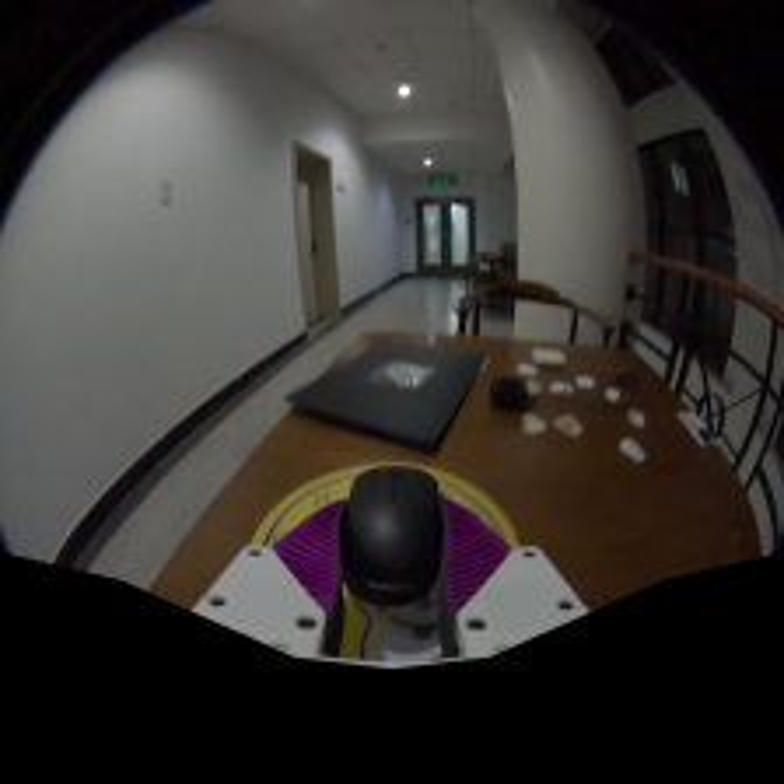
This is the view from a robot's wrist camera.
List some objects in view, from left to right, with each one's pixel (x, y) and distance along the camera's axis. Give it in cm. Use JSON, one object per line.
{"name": "small white object", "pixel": [257, 596], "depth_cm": 6.9}
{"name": "yellow round mat", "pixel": [299, 505], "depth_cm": 26.8}
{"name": "black laptop", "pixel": [414, 397], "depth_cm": 42.7}
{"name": "small black box", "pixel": [505, 393], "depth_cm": 39.6}
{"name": "wooden chair", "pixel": [509, 288], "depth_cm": 123.2}
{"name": "small white object", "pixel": [526, 596], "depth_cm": 7.0}
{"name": "small white object", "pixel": [547, 358], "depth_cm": 53.3}
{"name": "small white object", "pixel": [631, 449], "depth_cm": 30.1}

